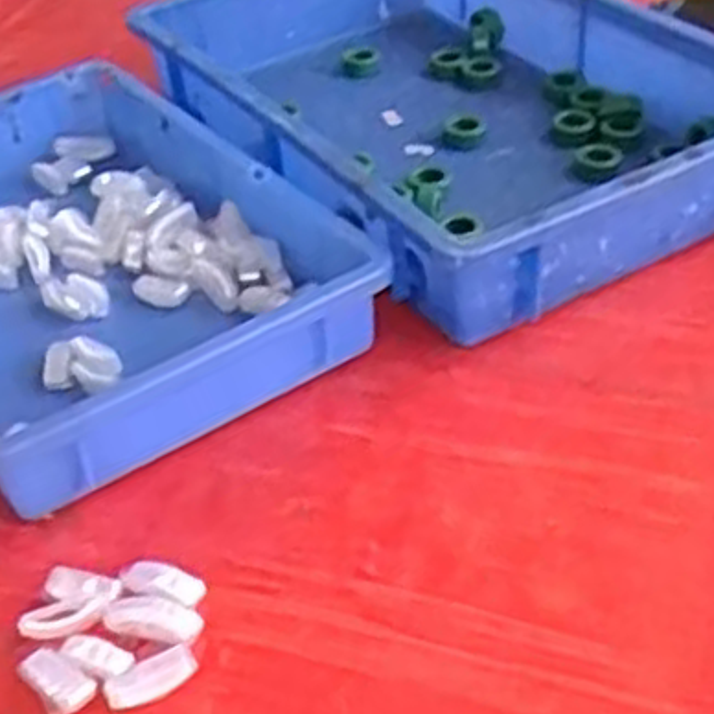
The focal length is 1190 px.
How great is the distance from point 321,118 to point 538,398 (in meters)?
0.333

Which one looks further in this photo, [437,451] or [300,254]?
[300,254]

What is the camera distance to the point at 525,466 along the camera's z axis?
601 millimetres

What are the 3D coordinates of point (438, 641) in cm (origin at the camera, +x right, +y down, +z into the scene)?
(3.5, 12.3, 51.8)

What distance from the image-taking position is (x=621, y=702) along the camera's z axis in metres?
0.489

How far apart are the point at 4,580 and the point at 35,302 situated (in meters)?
0.224

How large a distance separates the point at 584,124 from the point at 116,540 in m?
0.456

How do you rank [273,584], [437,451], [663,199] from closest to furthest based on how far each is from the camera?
[273,584] → [437,451] → [663,199]

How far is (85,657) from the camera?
513 mm

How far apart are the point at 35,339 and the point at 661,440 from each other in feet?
1.183

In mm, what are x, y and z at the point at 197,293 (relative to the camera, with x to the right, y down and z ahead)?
(-97, -39, 715)

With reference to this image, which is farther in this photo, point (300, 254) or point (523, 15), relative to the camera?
point (523, 15)

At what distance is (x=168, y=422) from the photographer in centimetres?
60.6

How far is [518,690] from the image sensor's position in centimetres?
49.5

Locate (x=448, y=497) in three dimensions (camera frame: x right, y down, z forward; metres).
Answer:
(0.044, 0.069, 0.584)

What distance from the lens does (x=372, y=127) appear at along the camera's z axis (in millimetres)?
865

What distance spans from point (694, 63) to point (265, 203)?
319mm

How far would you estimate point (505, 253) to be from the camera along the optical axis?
0.631 m

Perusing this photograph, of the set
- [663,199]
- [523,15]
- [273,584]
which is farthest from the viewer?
[523,15]

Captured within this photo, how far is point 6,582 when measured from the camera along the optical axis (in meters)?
0.557

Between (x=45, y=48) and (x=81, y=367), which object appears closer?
(x=81, y=367)

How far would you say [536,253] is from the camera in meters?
0.643

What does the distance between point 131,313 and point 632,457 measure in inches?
12.10
